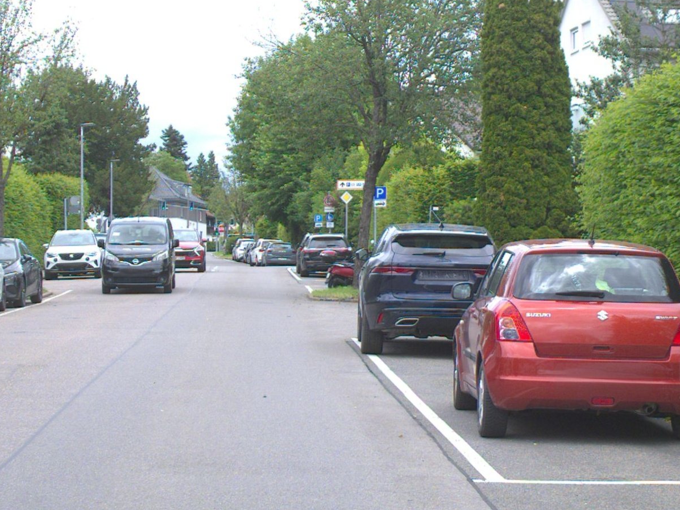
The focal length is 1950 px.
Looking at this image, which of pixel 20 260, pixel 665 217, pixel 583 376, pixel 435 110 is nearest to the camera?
pixel 583 376

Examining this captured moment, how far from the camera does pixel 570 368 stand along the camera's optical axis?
46.1 ft

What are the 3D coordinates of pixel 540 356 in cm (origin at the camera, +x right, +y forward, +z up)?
(145, 1408, -72)

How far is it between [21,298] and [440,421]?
2283cm

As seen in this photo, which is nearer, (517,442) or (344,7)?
(517,442)

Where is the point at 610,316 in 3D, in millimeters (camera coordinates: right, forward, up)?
(1958, 14145, -442)

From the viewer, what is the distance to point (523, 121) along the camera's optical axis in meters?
42.4

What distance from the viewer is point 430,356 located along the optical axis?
78.7 feet

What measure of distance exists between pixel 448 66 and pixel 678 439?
98.5ft

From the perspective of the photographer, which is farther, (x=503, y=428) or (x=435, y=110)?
(x=435, y=110)

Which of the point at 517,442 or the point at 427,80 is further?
the point at 427,80

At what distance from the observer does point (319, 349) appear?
25.1 m

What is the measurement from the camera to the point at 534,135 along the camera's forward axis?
4238cm

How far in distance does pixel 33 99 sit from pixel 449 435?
3462cm

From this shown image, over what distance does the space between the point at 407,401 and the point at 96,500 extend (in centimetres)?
702

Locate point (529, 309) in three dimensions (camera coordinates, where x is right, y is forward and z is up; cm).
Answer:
(139, 1436, -39)

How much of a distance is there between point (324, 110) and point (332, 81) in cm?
144

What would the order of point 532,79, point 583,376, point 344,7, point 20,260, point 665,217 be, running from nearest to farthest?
point 583,376 → point 665,217 → point 20,260 → point 532,79 → point 344,7

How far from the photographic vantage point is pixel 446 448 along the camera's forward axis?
13.9m

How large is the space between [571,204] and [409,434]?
2795 cm

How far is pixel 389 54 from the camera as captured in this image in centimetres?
4710

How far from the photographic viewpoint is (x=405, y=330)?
79.4 ft

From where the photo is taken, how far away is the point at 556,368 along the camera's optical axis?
14057 millimetres
